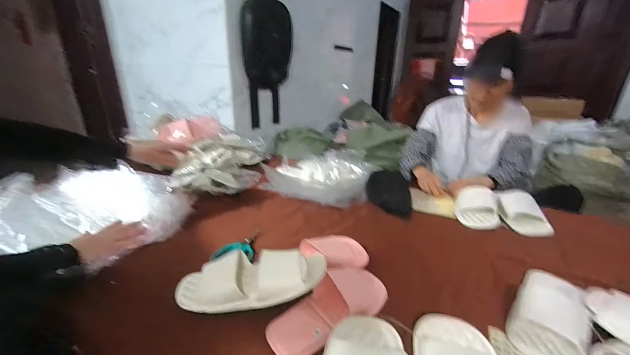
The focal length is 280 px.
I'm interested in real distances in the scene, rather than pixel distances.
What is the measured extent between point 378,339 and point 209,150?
89.2 cm

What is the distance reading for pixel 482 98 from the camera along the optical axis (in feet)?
3.532

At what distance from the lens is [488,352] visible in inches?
15.25

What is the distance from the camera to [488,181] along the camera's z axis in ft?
3.304

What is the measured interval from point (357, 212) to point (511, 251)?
384 millimetres

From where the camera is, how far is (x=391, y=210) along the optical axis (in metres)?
0.830

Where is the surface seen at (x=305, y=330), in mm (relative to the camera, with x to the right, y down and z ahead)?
(-15, 243, 436)

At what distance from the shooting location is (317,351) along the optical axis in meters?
0.405

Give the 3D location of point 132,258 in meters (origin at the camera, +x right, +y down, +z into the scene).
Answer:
(-0.417, 0.185, 0.629)

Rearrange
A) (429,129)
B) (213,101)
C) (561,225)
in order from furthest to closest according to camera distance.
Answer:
(213,101), (429,129), (561,225)

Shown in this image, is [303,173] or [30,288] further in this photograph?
[303,173]

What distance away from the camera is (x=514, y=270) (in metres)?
0.581

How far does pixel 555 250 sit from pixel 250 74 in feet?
6.351

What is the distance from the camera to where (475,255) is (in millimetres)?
640

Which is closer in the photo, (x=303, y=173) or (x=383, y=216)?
(x=383, y=216)

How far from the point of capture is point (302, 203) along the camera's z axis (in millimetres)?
823

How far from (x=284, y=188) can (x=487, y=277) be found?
0.616m

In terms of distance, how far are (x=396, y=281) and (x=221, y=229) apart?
1.464 feet

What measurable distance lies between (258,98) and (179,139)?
1.105 metres

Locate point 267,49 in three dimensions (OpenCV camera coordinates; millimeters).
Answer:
(-345, -920, 1978)

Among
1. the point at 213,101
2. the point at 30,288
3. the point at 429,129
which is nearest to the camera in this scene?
the point at 30,288

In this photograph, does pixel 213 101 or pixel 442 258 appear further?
pixel 213 101

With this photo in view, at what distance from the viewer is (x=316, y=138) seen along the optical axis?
2.373 metres
